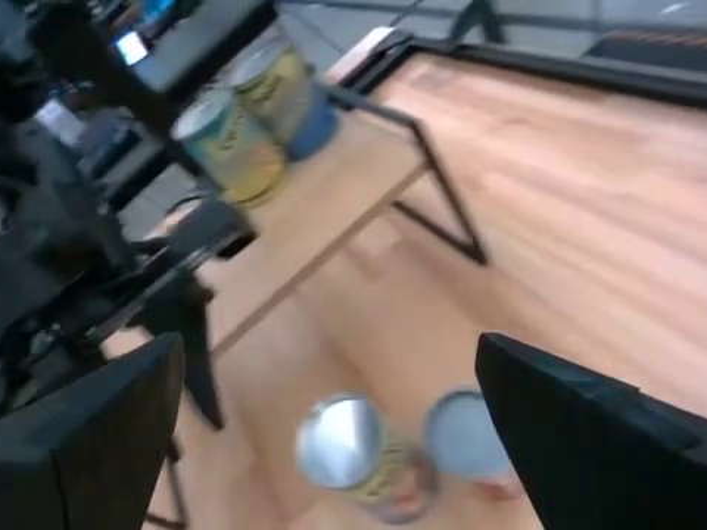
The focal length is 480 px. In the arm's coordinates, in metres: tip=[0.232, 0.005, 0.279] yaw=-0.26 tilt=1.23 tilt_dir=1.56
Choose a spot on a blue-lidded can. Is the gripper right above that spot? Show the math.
Blue-lidded can: pixel (282, 94)
Spot straight below the gripper: below the picture
Error right in the picture ~ -0.074 m
Error up in the picture ~ 0.352 m
Picture right, in the arm's axes = (cos(yaw), sin(yaw)) = (cos(-0.26), sin(-0.26)) = (0.966, -0.257)
Picture up, in the arm's axes = (-sin(yaw), cos(yaw)) = (0.257, 0.966)
Move = error right * picture right + error up * picture up = -0.074 * (0.966, -0.257) + 0.352 * (0.257, 0.966) = (0.019, 0.359) m
New position = tip + move = (0.232, 0.005) + (0.019, 0.359) = (0.251, 0.364) m
Distance to move = sqrt(0.019**2 + 0.359**2) = 0.360 m
Lined up (within 0.02 m)? 0.360 >= 0.02, so no
